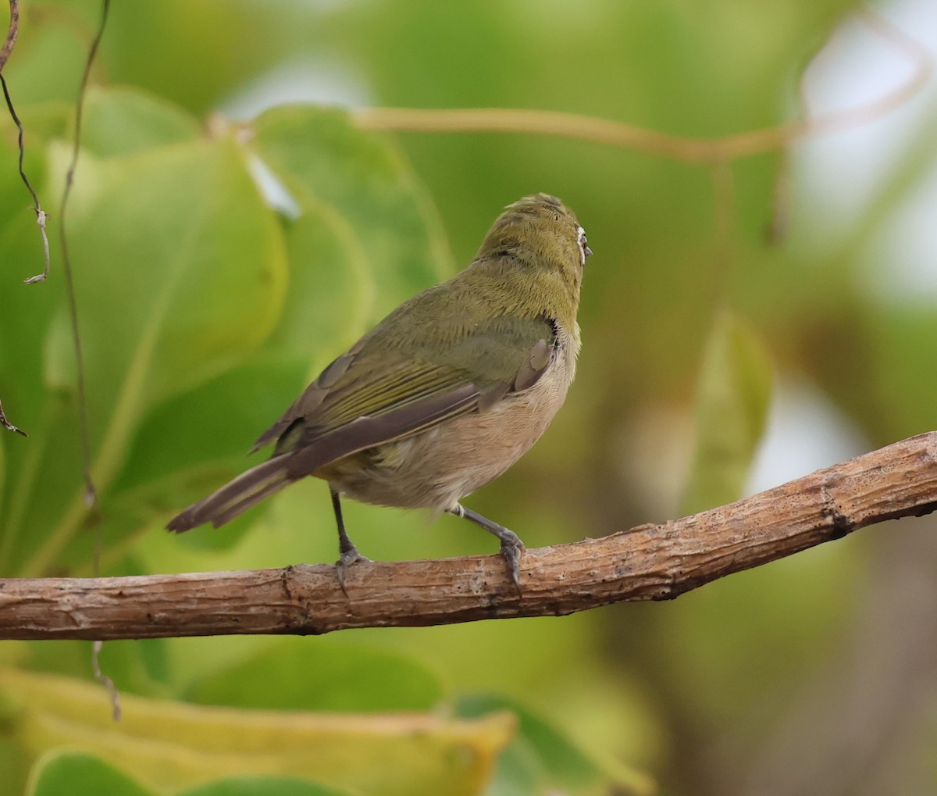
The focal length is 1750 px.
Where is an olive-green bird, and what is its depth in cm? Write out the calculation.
Location: (437, 384)
Opposite edges: (179, 530), (587, 253)
Size in pixels = √((587 - 179)² + (530 - 253)²) = 493 px
Actual size ≈ 10.8 cm
Distance = focal length × actual size / size in pixels = 1750 × 10.8 / 493 = 38.3 cm
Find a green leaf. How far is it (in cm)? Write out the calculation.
Location: (148, 310)
Opposite edges: (24, 569), (230, 141)
Size in pixels = √((230 - 24)² + (569 - 141)²) = 475 px
Actual size ≈ 9.3 cm
Distance = focal length × actual size / size in pixels = 1750 × 9.3 / 475 = 34.3 cm
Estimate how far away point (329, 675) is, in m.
0.35
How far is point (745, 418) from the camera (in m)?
0.38
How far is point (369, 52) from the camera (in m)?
0.46
